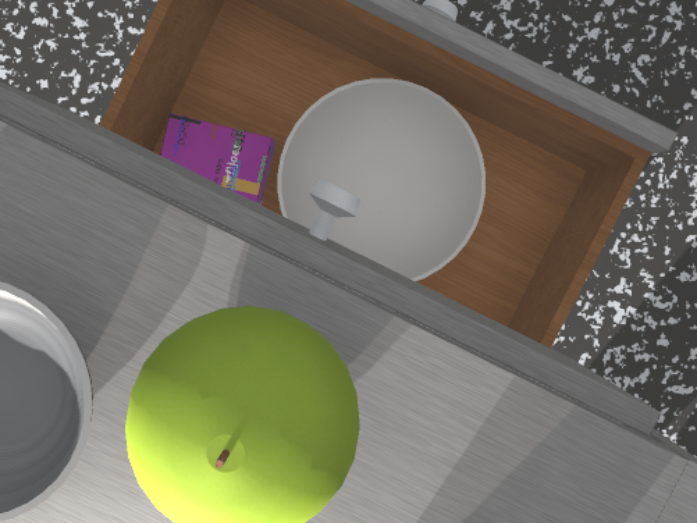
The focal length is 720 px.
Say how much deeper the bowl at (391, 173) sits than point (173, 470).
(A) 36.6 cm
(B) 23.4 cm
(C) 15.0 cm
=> (A)
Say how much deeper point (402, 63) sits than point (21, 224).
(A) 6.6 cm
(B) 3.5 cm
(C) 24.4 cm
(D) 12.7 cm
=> (C)
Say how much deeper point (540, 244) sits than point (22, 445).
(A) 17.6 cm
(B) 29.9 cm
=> (B)
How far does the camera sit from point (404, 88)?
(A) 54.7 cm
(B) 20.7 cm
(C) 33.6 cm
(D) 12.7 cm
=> (A)
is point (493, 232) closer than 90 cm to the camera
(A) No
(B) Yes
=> (B)
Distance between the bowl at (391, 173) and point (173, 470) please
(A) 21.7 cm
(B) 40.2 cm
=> (B)
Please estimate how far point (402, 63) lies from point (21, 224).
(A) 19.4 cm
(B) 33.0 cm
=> (B)
